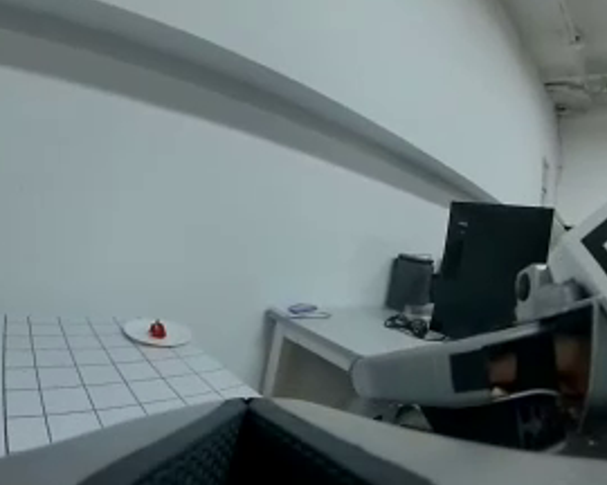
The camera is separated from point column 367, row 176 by 1.430 m.
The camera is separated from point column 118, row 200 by 0.780 m.
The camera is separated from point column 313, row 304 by 1.301 m.
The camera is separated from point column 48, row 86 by 0.625 m.
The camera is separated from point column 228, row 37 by 0.771 m.
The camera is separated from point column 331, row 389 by 1.375 m.
